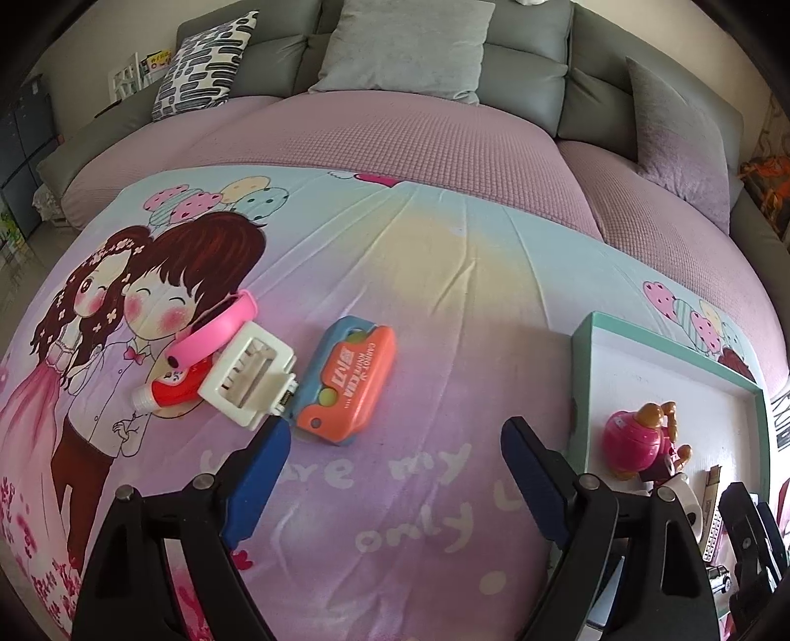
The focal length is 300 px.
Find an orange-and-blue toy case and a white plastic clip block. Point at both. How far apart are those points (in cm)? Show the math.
Orange-and-blue toy case: pixel (348, 386), depth ≈ 15.0 cm
White plastic clip block: pixel (250, 382), depth ≈ 14.8 cm
Difference across the image ≈ 5.4 cm
Depth difference = 15.0 − 14.8 = 0.2 cm
Total distance = √(difference across the image² + depth difference²) = √(5.4² + 0.2²) = 5.4 cm
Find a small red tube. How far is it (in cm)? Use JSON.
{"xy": [166, 392], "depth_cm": 14.3}
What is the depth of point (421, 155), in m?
0.34
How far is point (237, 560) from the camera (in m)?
0.11
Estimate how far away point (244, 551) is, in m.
0.12
